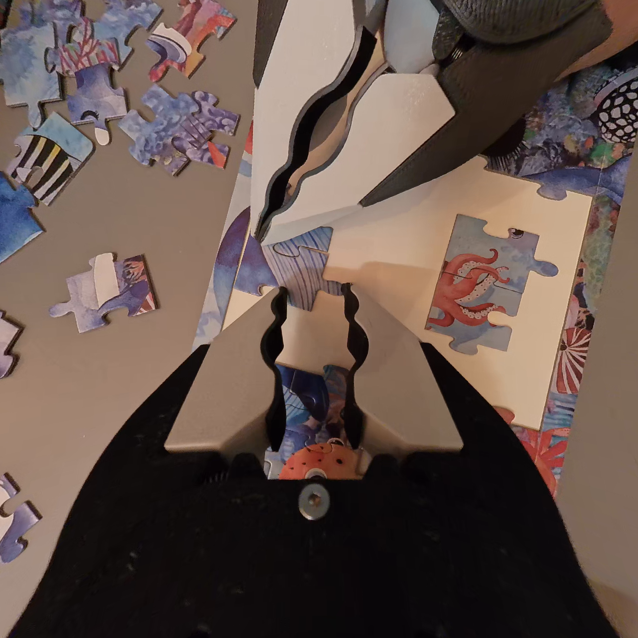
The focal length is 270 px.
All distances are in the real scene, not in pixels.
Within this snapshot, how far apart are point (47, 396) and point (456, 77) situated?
0.243 m

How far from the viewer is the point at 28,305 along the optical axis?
0.159m

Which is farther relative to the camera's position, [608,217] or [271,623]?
[608,217]

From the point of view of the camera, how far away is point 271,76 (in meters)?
0.095

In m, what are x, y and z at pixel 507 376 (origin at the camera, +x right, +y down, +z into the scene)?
(0.107, 0.032, 0.151)

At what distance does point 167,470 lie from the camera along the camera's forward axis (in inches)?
2.31

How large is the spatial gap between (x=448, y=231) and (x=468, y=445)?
0.128m

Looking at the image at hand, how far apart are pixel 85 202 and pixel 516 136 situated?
257mm

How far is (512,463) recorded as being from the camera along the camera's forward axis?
0.060 meters

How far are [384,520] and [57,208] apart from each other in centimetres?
22.8

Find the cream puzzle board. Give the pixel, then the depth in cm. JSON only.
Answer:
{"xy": [397, 248], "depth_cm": 15.5}

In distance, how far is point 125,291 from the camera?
0.156m

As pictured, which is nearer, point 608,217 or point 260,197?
point 260,197

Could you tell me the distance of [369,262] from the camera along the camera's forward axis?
0.510 feet

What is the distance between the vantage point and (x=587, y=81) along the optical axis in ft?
0.508

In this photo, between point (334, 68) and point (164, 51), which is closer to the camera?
point (334, 68)

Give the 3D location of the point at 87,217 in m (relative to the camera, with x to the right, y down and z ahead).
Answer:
(-0.139, -0.061, 0.161)

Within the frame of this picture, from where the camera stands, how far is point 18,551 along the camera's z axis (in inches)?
6.04
